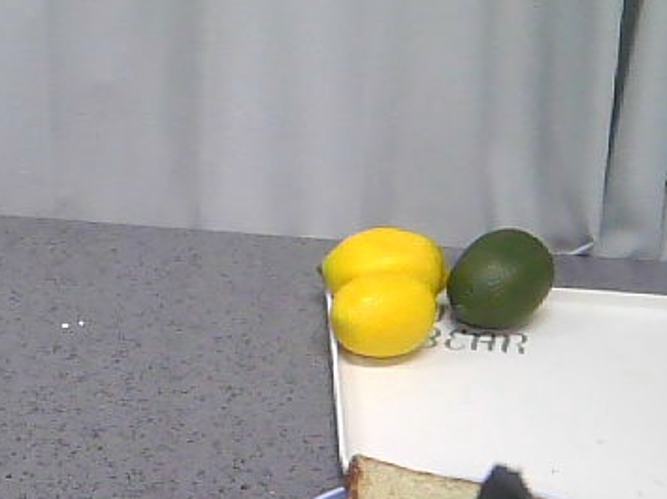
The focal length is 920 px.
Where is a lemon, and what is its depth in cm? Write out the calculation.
Location: (385, 311)
Endpoints: (330, 315), (436, 315)
Apparent size = 436 − 330 = 106 px
Actual size ≈ 7.0 cm
Depth = focal length × actual size / apparent size = 920 × 7.0 / 106 = 60.8 cm
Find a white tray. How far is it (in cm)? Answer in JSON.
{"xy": [643, 409], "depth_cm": 59.2}
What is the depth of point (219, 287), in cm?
71.3
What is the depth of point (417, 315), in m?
0.604
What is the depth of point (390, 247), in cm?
64.5
